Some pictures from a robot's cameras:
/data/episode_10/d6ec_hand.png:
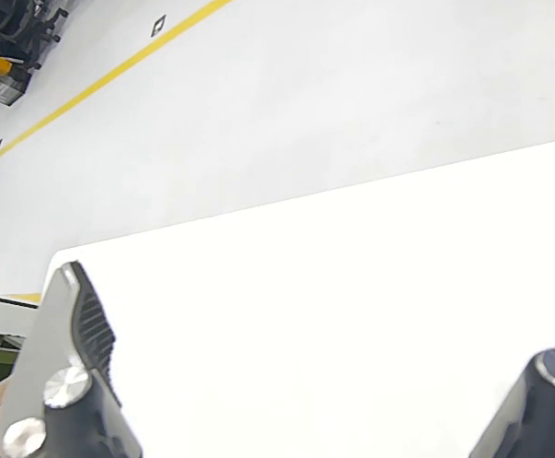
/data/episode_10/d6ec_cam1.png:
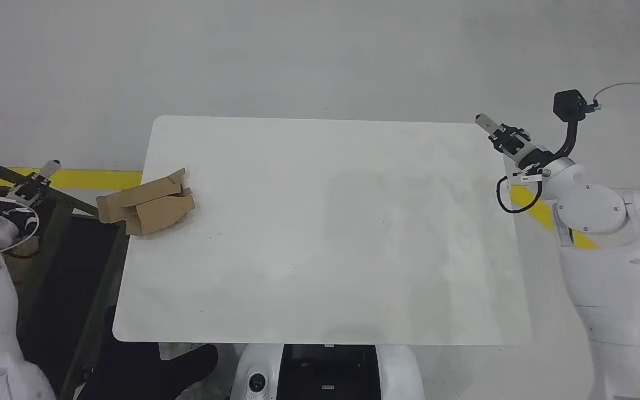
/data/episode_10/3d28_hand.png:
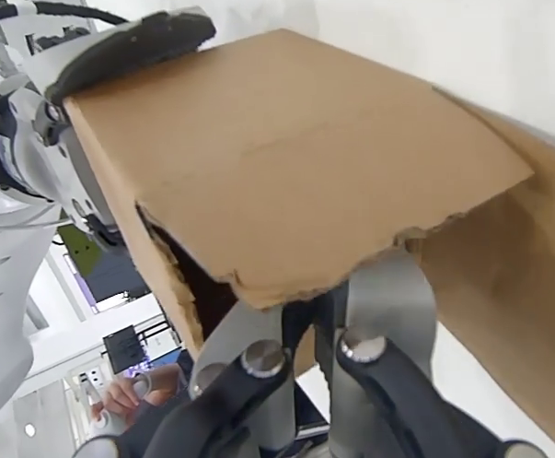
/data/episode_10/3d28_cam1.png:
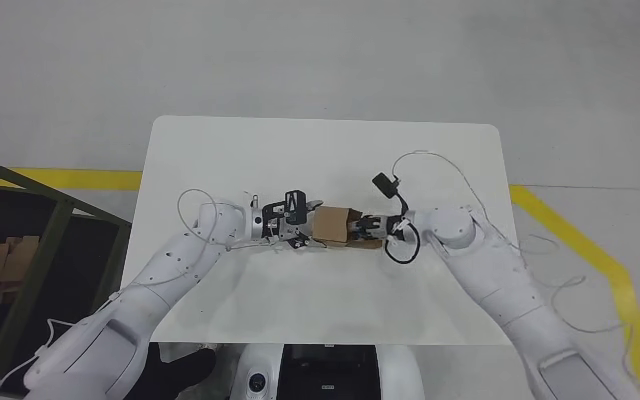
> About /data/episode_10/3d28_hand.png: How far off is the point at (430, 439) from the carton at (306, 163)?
~2.4in
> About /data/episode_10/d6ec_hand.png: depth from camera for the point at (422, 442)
~12.1in
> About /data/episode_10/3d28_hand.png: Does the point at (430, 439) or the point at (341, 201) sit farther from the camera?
the point at (341, 201)
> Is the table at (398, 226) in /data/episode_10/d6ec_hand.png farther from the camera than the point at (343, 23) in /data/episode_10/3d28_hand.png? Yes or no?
yes
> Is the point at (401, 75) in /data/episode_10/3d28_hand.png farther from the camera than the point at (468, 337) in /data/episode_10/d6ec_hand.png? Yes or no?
no
